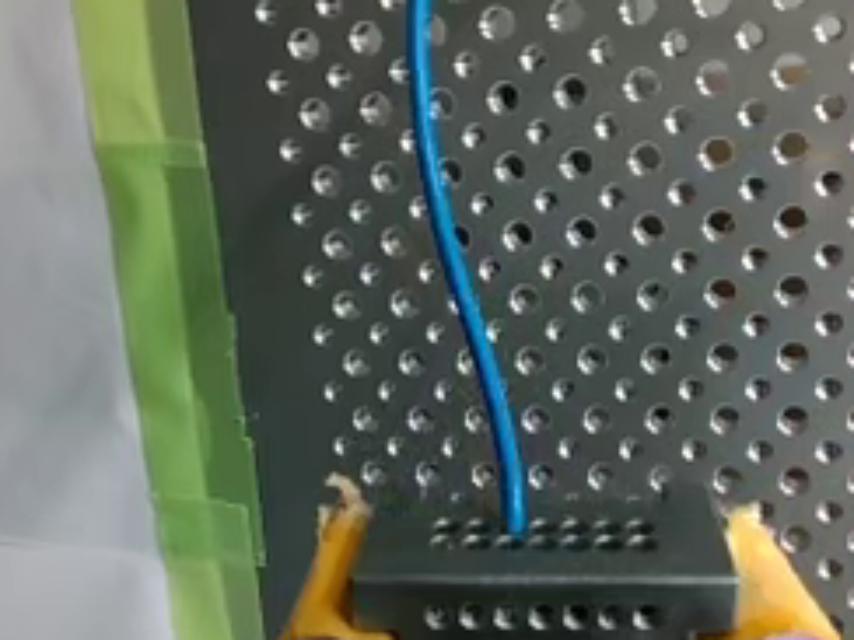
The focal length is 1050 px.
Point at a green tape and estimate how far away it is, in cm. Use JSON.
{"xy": [180, 243], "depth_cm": 35.0}
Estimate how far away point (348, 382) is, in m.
0.352
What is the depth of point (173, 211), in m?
0.346
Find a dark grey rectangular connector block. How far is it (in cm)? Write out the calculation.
Position in the image: (610, 582)
Edge pixels: (354, 587), (732, 573)
Span in the image = √((732 − 354)² + (587 − 573)²) = 378 px
Physical span ≈ 4.2 cm
Distance from the camera = focal length × physical span / span in the image = 1050 × 4.2 / 378 = 11.7 cm
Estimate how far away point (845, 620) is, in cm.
33.7
